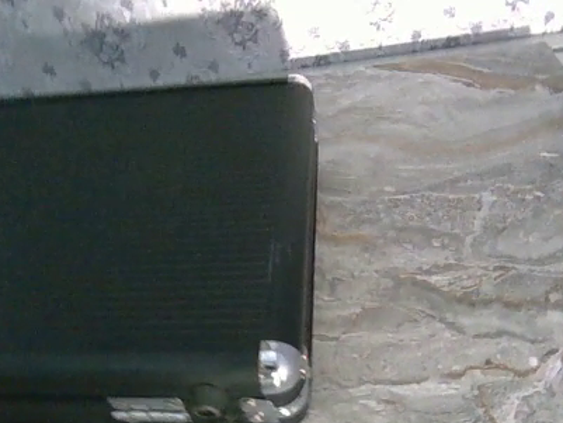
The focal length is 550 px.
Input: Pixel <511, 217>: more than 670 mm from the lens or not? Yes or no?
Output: no
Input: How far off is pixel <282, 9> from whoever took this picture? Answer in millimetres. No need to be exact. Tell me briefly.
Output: Along the camera's viewing axis, pixel <282, 9> is 463 mm out.
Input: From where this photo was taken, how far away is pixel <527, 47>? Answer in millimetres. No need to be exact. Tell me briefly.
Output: The scene depth at pixel <527, 47> is 453 mm.
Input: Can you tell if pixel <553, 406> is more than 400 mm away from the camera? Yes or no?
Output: no
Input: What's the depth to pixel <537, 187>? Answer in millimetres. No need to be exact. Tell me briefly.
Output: The camera is separated from pixel <537, 187> by 341 mm.
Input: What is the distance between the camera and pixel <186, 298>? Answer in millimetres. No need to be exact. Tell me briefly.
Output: The depth of pixel <186, 298> is 232 mm.
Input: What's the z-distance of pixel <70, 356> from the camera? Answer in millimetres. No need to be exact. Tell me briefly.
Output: The depth of pixel <70, 356> is 220 mm.
